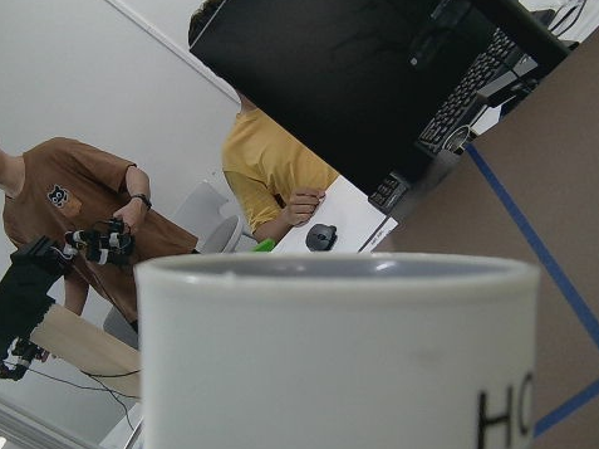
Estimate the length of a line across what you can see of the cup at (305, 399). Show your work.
Real size ≈ 9.0 cm
Opposite edges: (143, 399), (530, 399)
Apparent size = 530 - 143 = 387 px
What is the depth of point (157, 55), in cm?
255.9
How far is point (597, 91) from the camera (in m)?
0.573
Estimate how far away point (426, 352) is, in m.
0.110
